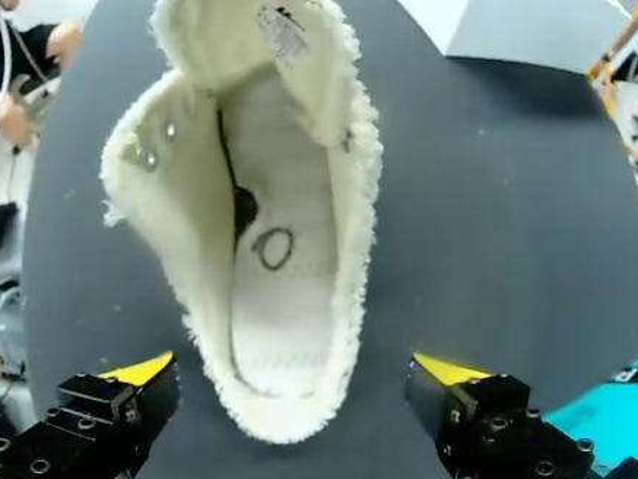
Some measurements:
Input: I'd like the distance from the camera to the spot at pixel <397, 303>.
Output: About 0.180 metres from the camera.
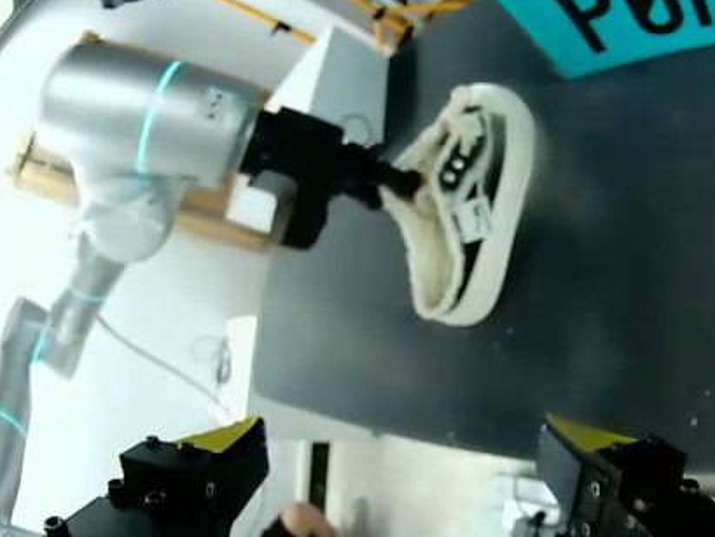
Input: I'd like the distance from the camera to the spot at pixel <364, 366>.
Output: About 0.468 metres from the camera.
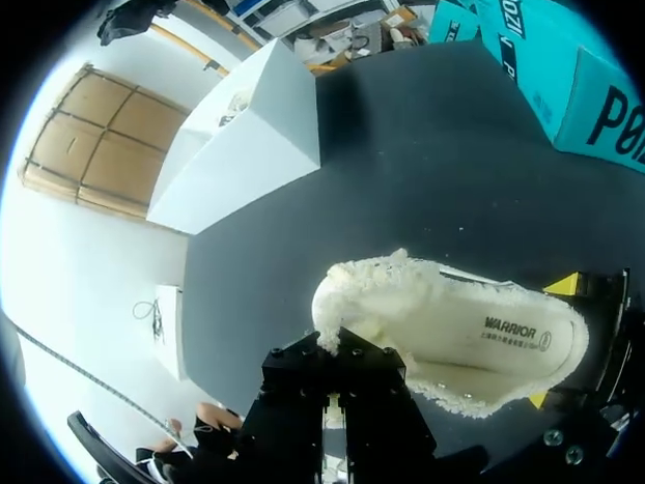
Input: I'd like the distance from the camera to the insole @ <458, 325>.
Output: About 0.138 metres from the camera.
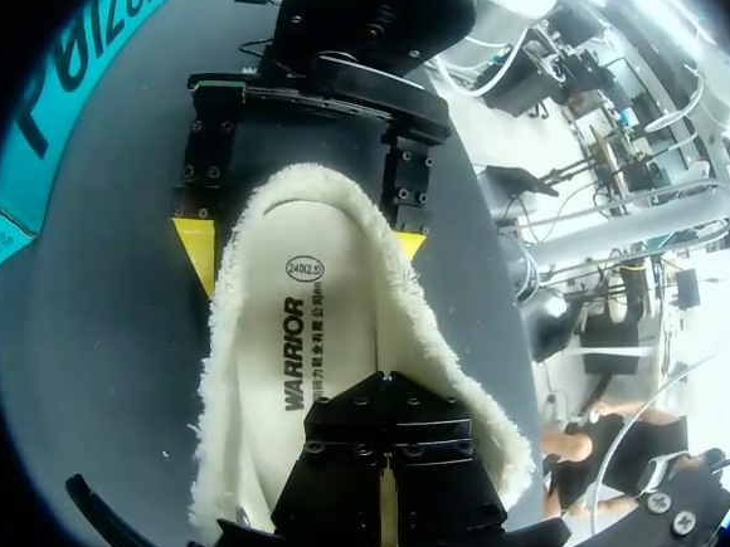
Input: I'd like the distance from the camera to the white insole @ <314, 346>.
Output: About 0.114 metres from the camera.
